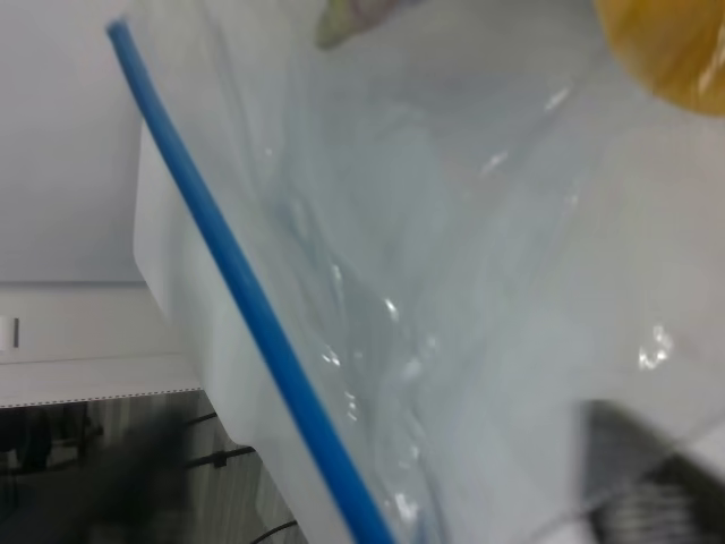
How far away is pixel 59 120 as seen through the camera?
0.724m

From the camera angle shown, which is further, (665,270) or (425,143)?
(425,143)

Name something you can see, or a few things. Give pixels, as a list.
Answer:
- strip (250,299)

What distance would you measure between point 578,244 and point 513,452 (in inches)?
3.34

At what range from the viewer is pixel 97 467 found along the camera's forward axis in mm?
95

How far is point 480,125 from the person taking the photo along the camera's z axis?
0.285 m

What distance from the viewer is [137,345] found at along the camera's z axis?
1.401 m

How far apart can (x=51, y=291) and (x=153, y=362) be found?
270 millimetres

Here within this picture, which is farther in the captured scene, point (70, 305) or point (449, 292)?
point (70, 305)

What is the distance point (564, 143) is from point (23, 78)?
61.1 centimetres

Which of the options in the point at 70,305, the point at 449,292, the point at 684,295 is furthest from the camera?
the point at 70,305

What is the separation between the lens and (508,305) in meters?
0.273

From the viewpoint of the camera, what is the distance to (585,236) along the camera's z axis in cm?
24.6

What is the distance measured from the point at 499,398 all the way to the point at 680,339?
0.078 meters

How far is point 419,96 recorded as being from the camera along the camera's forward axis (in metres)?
0.313

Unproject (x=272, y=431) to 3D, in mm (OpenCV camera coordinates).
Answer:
(-62, 106, 462)

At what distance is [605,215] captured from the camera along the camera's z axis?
0.787 feet

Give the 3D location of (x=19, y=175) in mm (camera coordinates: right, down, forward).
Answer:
(-376, -107, 759)
